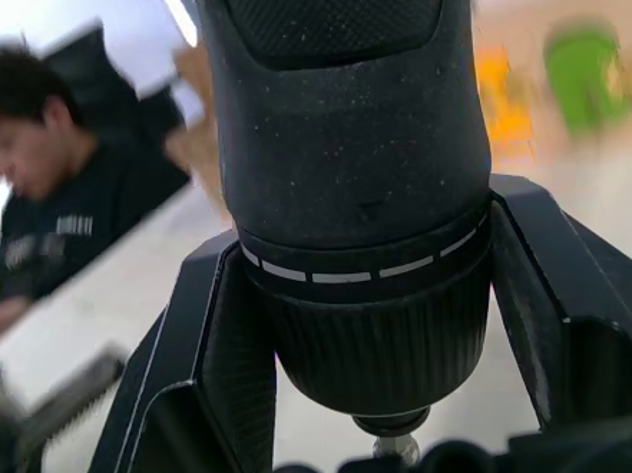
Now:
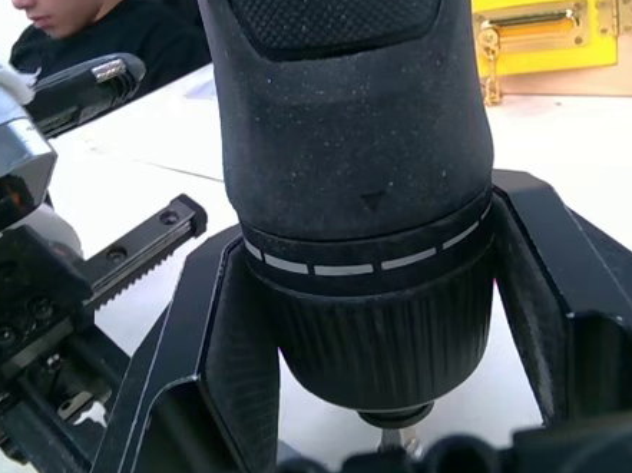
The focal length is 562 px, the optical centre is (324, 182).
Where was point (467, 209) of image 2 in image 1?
on the gripper
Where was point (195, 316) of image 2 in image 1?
on the gripper
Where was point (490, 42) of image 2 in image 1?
hidden
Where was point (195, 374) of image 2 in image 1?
on the gripper
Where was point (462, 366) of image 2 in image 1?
on the gripper
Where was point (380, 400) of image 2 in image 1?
on the gripper
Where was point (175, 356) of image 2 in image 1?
on the gripper
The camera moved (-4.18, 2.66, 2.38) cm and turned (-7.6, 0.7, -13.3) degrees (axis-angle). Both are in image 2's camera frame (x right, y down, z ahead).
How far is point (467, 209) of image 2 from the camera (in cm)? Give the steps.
Same point in image 1: it moves with the camera, so can't triangulate
Depth by eye ≈ 7.4 cm
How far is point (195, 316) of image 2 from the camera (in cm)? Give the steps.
Same point in image 1: it moves with the camera, so can't triangulate
Depth by eye ≈ 6.9 cm
